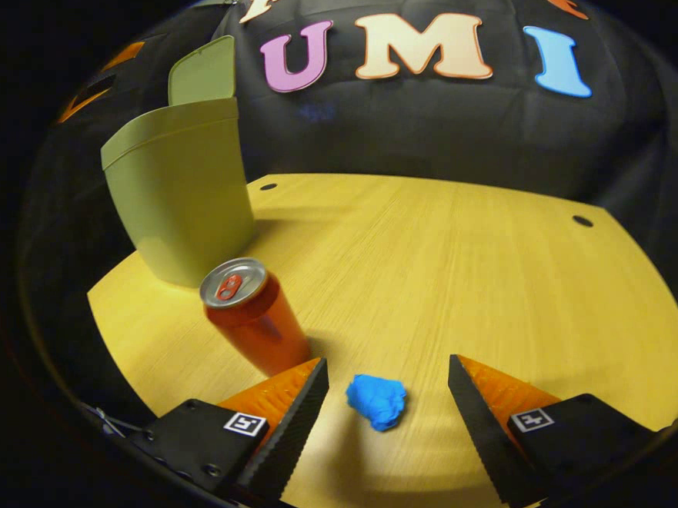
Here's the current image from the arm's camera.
The depth of pixel x=345, y=249 is 39.3 cm.
The depth of pixel x=454, y=245 is 36.1 cm.
The depth of pixel x=192, y=246 is 31.5 cm.
The depth of pixel x=273, y=155 is 83.6 cm.
The depth of pixel x=477, y=311 is 24.2 cm.
